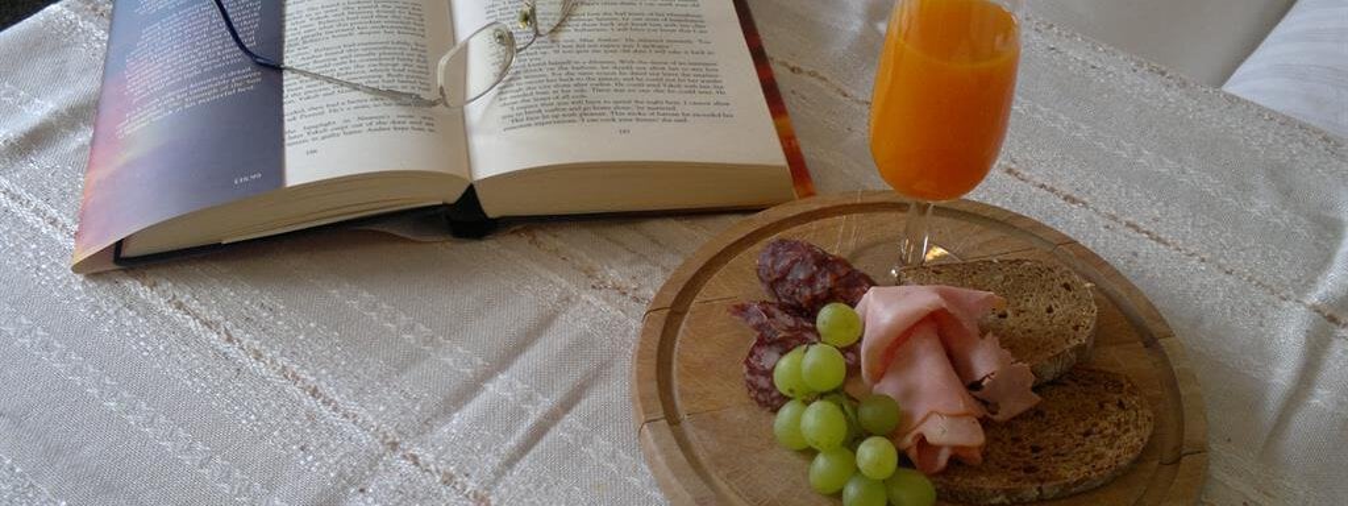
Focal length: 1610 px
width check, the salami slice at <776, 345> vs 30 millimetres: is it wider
Yes.

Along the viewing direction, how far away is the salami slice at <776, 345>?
Approximately 70.6 centimetres.

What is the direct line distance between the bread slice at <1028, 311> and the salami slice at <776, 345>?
Approximately 11.8 centimetres.

